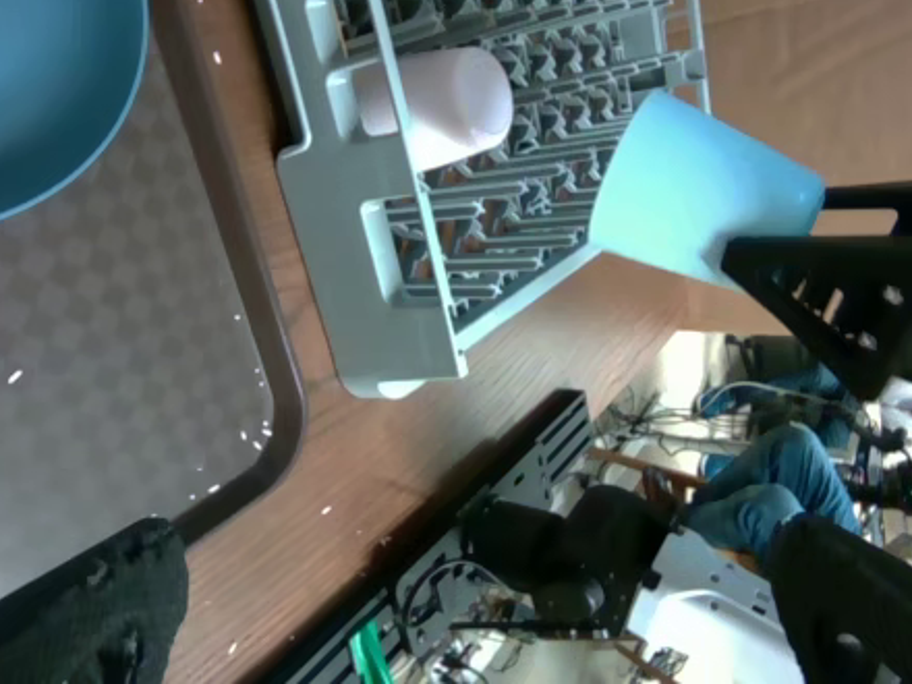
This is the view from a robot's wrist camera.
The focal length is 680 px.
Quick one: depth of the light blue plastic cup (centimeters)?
27.8 cm
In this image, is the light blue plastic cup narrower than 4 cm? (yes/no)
no
